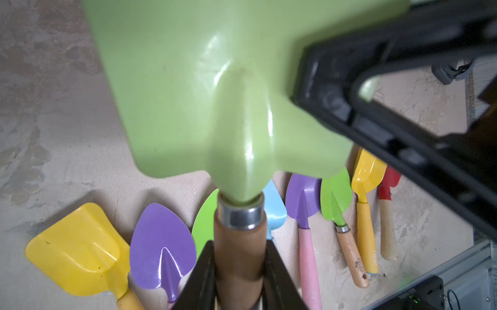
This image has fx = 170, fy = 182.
(1) Relative to my fingertips, how far to the side is the yellow shovel at 80,252?
Solution: Left by 167 mm
(2) How far should I advance the hand so its fingertips are level with the yellow shovel at 80,252?
Solution: Approx. 55 mm
